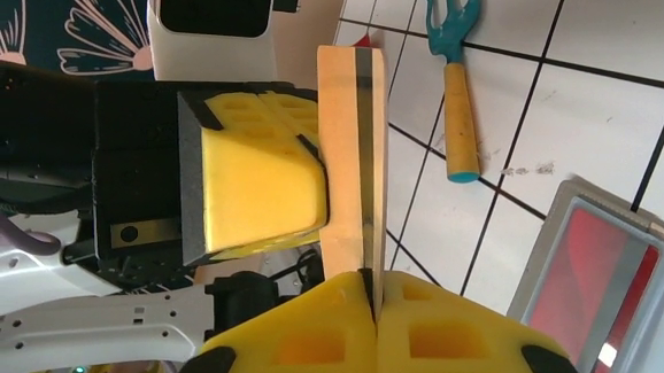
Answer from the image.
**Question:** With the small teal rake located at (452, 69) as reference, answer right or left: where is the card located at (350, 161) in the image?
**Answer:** left

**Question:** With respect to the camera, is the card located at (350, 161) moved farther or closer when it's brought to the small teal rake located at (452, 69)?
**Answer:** farther

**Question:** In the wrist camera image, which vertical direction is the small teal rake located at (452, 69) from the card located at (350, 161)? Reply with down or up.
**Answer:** up

